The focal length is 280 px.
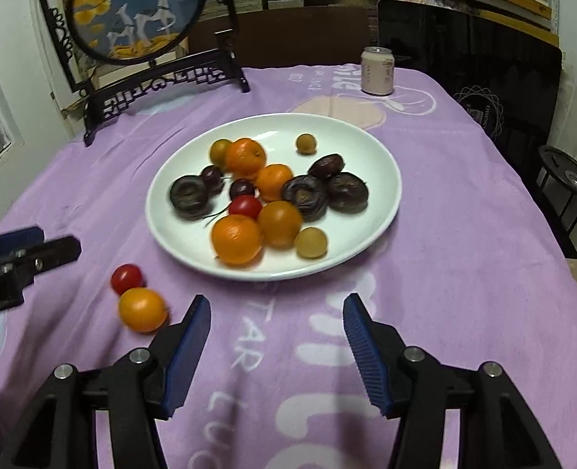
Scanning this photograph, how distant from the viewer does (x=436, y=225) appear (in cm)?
24.5

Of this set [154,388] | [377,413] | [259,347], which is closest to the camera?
[154,388]

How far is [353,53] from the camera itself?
99.8cm

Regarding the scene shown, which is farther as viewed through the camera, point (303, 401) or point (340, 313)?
point (340, 313)

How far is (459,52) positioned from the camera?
178.8 cm

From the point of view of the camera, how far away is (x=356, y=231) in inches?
9.46

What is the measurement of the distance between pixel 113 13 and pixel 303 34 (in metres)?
0.850

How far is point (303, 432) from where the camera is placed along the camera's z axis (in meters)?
0.145

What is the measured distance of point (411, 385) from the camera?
0.217 ft

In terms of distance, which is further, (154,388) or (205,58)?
(205,58)

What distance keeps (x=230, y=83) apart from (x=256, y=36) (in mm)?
658

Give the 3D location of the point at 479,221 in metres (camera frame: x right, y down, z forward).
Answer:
(0.193, -0.012, 0.239)

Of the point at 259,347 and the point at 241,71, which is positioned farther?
the point at 241,71

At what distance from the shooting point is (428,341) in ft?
0.571

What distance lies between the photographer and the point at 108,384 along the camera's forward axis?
0.206ft

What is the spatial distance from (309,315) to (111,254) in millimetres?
212

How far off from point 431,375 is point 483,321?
15.8cm

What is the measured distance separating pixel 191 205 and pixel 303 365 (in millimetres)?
176

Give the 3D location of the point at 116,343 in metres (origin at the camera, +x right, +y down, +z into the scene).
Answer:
(-0.143, 0.093, 0.191)

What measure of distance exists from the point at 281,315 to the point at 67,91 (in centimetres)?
166.7

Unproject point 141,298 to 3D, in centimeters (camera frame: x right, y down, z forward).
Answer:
(-11.0, 4.9, 18.9)

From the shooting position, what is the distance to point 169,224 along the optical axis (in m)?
0.255

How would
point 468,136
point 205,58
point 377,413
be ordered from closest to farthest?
1. point 377,413
2. point 468,136
3. point 205,58
